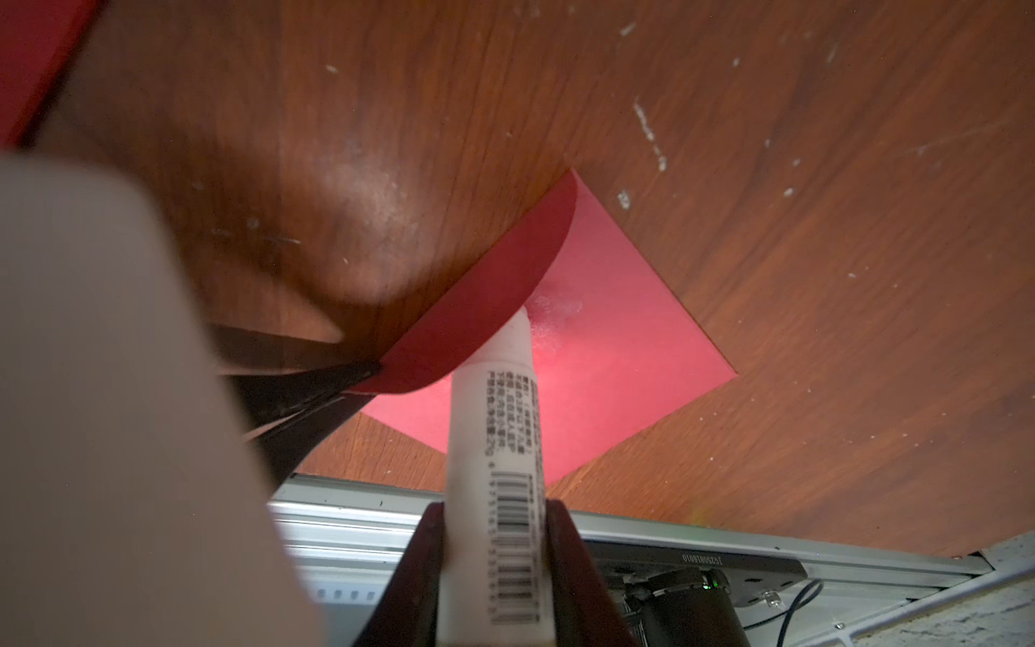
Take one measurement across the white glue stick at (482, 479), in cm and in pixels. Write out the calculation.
True size ≈ 2.2 cm
Opposite edges: (447, 481), (543, 476)
Apparent size = √((543 - 447)² + (481 - 476)²) = 96 px
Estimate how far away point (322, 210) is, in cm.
9.4
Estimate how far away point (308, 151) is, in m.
0.086
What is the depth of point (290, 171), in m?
0.088
